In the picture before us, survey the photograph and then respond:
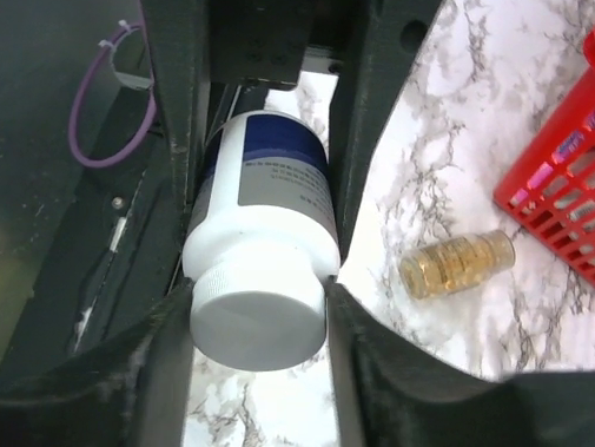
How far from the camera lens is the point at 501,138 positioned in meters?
0.52

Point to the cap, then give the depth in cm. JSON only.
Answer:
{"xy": [259, 324], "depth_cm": 12.6}

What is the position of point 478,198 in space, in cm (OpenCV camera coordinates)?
(19.0, -2.6, 49.1)

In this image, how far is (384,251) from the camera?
0.46 meters

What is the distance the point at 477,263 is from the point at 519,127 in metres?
0.20

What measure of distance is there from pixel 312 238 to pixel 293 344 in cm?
3.1

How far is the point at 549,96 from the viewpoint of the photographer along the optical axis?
1.782 ft

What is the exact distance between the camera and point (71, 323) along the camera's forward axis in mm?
418

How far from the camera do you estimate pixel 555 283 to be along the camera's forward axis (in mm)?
463

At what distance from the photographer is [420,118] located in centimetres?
52.2

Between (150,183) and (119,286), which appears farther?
(150,183)

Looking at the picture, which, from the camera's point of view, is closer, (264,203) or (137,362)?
(137,362)

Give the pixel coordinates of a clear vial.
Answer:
(471, 258)

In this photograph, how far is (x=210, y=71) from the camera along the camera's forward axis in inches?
7.50

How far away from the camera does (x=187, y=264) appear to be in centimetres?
13.9

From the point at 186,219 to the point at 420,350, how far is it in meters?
0.10

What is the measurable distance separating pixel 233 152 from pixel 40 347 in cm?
35.9

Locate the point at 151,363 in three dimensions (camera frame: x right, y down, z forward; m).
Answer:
(-0.029, 0.028, 0.091)

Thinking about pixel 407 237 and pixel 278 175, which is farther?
pixel 407 237
